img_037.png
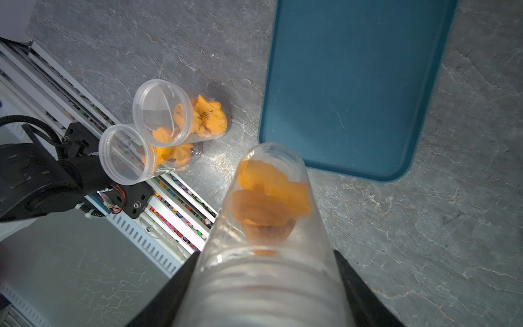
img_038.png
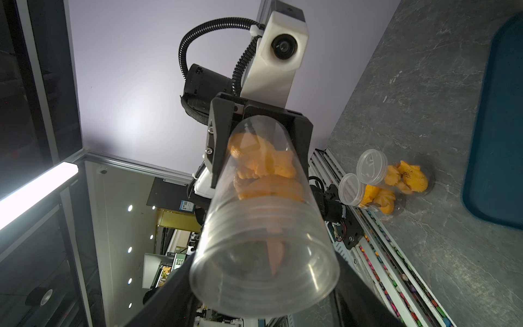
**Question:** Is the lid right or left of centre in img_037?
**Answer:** left

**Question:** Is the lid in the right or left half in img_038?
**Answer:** right

